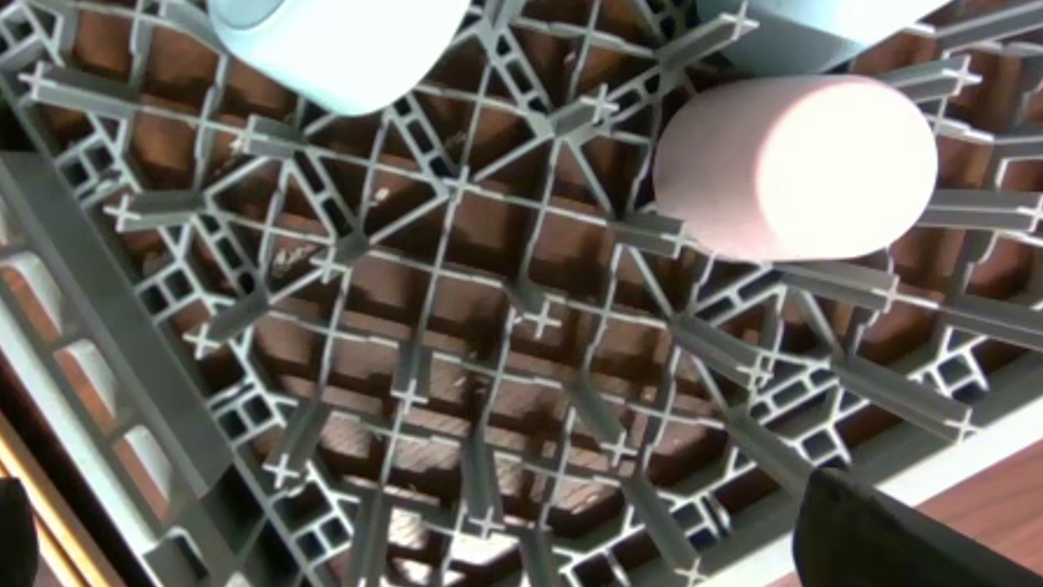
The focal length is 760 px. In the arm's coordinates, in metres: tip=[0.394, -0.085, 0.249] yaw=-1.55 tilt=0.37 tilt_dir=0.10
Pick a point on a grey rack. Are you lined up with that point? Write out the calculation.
Grey rack: pixel (337, 440)
Going straight down, the gripper lands at: (433, 308)
Gap right in the picture ≈ -0.044 m
Gap up in the picture ≈ -0.063 m
Picture right, in the arm's axes = (cos(yaw), sin(yaw)) = (cos(-1.55), sin(-1.55)) = (0.021, -1.000)
Picture up, in the arm's axes = (-sin(yaw), cos(yaw)) = (1.000, 0.021)
Move = gap right * picture right + gap up * picture up = -0.044 * (0.021, -1.000) + (-0.063) * (1.000, 0.021) = (-0.064, 0.043) m
Target = tip + move = (0.394, -0.085) + (-0.064, 0.043) = (0.330, -0.042) m
Length of the move = sqrt((-0.064)^2 + 0.043^2) = 0.077 m
Lined up (within 0.02 m)? 0.077 >= 0.02, so no
